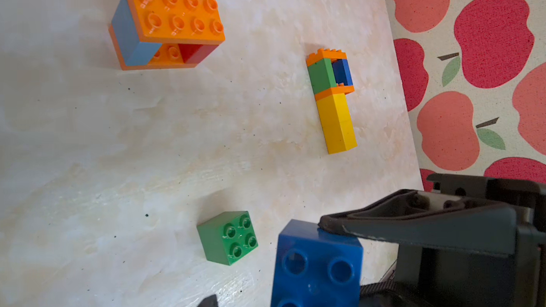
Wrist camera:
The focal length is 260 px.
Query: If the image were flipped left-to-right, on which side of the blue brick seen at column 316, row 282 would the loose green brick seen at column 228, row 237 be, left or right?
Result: Right
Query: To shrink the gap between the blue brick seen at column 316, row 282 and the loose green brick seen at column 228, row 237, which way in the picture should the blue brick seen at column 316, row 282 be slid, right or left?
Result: Left
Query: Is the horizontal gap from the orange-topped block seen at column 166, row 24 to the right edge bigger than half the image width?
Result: Yes
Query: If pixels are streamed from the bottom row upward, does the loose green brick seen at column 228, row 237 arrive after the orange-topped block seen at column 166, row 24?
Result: No
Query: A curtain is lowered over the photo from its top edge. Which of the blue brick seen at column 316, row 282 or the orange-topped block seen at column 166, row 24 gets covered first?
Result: The orange-topped block
